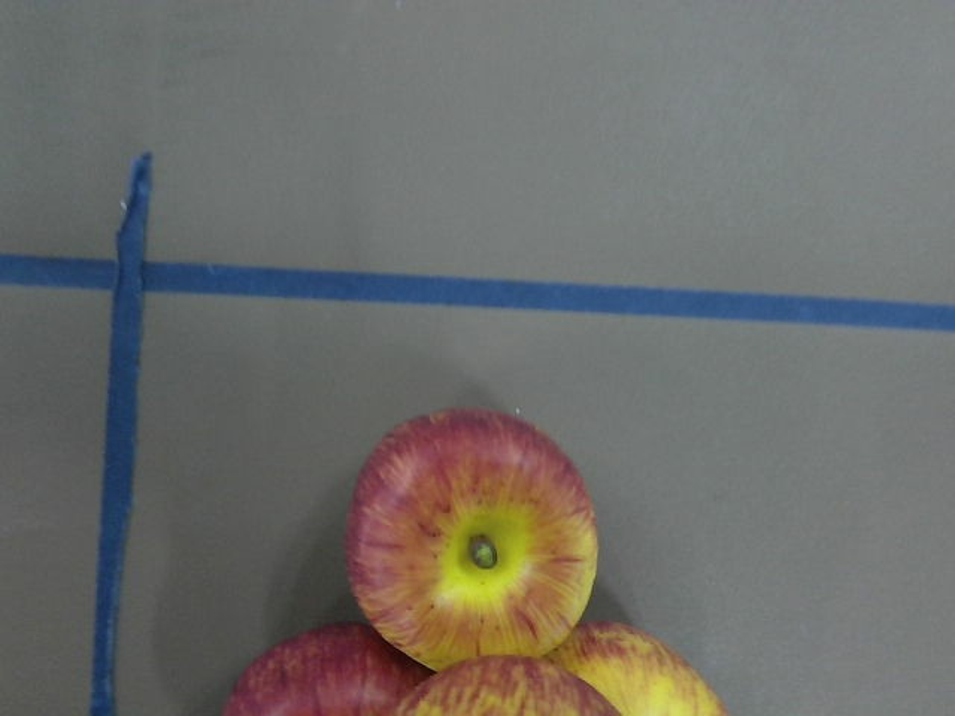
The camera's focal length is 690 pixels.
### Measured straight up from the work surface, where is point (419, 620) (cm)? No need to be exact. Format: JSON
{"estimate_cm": 6}

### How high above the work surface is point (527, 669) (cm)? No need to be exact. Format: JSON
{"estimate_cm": 8}

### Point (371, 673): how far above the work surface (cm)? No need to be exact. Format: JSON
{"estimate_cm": 5}

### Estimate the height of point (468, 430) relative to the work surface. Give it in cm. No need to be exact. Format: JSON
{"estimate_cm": 5}

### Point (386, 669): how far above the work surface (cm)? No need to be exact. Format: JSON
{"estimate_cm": 5}

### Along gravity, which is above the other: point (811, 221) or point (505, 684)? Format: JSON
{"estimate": "point (505, 684)"}

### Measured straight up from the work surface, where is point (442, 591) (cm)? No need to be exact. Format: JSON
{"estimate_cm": 6}

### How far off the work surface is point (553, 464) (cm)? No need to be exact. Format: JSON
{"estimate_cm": 5}

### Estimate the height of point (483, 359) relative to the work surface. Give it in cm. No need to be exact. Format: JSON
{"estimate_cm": 0}

